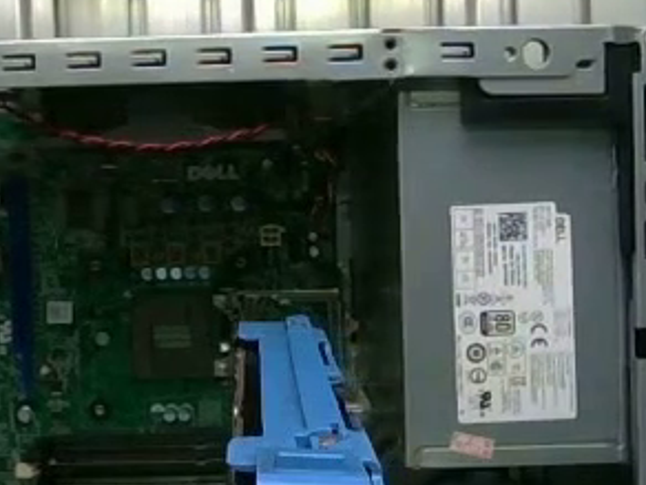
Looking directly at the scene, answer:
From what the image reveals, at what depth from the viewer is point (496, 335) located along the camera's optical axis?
12.57 inches

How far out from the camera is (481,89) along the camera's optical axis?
0.301m

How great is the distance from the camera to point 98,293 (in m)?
0.444

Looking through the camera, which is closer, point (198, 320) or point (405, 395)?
point (405, 395)

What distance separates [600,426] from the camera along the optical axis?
1.063 ft

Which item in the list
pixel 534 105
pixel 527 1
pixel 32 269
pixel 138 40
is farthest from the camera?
pixel 527 1

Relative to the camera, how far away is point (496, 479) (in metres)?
0.477

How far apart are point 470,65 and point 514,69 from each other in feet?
0.050

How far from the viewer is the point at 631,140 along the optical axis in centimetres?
31.0

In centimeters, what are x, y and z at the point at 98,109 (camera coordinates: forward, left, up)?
(30.3, 8.0, 4.7)

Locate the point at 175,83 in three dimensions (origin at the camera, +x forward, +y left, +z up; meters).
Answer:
(0.292, 0.050, 0.054)

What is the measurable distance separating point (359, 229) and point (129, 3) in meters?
0.174

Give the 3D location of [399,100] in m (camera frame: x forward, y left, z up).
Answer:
(0.311, -0.027, 0.050)

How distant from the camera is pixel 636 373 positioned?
316 millimetres

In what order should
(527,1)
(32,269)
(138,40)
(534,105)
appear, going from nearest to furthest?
(138,40) → (534,105) → (32,269) → (527,1)

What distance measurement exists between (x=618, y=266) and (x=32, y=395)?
0.952 ft

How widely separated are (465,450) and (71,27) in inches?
11.57

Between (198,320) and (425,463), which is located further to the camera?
(198,320)

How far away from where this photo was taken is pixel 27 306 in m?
0.439

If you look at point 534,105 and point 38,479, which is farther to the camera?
point 38,479

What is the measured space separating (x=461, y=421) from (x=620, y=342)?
0.207 feet

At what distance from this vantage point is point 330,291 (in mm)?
444
